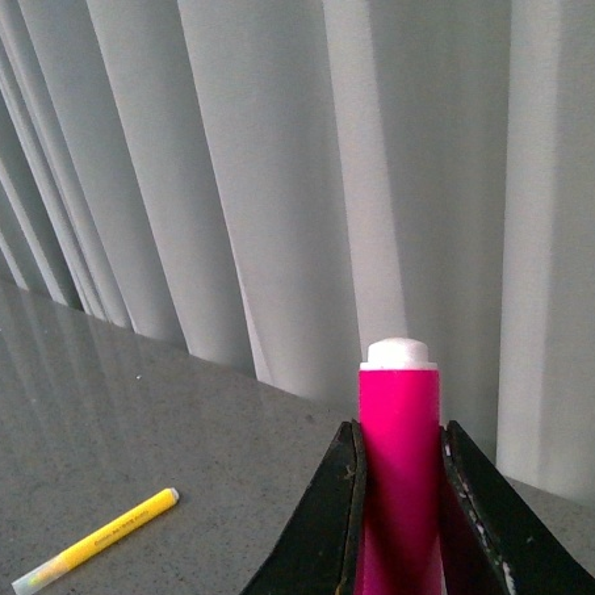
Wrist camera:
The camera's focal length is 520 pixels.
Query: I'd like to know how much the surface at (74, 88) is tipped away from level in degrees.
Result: around 86°
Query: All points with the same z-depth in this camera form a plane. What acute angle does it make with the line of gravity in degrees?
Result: around 22°
